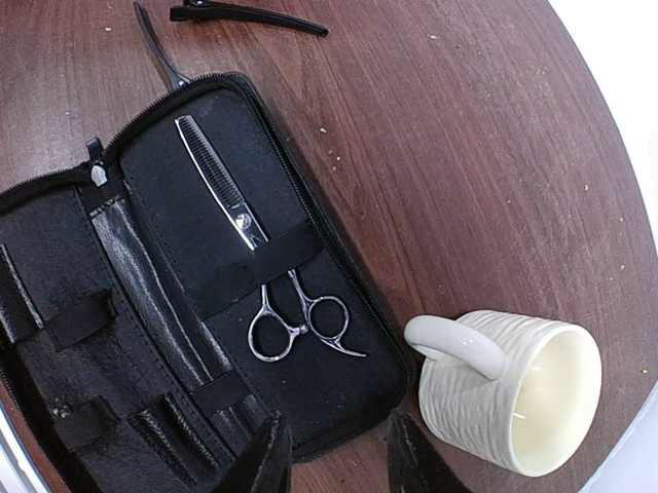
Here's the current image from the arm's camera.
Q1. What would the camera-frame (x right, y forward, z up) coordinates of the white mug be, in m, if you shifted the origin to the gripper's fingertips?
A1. (0.085, 0.053, -0.017)

